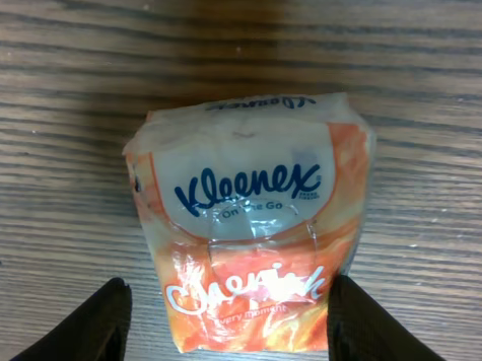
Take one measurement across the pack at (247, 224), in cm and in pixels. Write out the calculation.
True size ≈ 5.4 cm
Opposite edges: (142, 227), (360, 221)
Size in the image = √((360 − 142)² + (227 − 221)²) = 218 px
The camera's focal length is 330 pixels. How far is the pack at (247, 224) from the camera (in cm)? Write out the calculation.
Distance = focal length × true size ÷ size in the image = 330 × 5.4 ÷ 218 = 8.2 cm
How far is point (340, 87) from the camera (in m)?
0.082
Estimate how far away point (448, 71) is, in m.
0.079
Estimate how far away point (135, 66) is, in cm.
8.4
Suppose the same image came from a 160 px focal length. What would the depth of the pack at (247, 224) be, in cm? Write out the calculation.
Distance = focal length × true size ÷ size in the image = 160 × 5.4 ÷ 218 = 4.0 cm
